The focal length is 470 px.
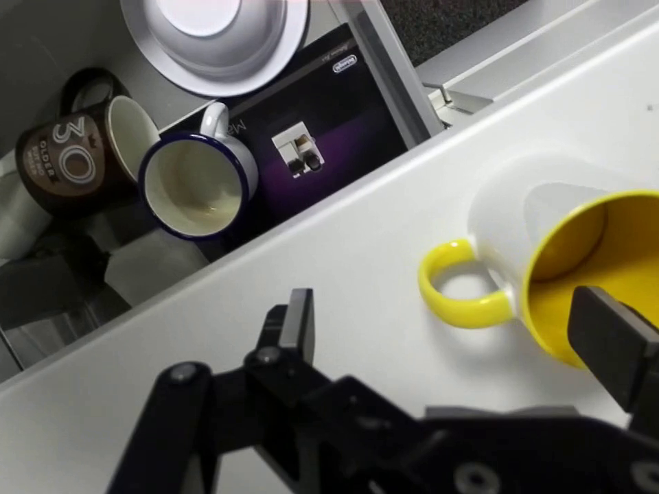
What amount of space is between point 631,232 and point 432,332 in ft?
0.423

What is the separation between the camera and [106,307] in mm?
489

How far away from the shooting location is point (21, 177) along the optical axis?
1.305 ft

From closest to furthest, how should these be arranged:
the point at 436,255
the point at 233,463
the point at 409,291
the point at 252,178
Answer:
the point at 436,255 → the point at 409,291 → the point at 233,463 → the point at 252,178

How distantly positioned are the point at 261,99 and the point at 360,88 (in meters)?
0.093

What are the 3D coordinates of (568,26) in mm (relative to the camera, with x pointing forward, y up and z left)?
(413, 198, -215)

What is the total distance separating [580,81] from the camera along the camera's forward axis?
25.2 centimetres

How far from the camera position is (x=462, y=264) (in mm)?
286

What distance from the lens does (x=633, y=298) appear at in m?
0.233

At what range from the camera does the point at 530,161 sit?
0.265m

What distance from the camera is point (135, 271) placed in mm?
484

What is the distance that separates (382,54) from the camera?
1.296 ft

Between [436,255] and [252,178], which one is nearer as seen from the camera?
[436,255]

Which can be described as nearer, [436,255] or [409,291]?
[436,255]

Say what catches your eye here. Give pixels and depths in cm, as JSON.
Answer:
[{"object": "upturned white bowl", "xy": [210, 41], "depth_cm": 39.6}, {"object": "brown mug", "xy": [73, 158], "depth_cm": 38.9}]

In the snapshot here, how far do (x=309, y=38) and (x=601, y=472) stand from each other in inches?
16.86

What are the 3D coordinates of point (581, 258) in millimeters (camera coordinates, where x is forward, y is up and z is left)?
(274, -7, -150)

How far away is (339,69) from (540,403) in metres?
0.323
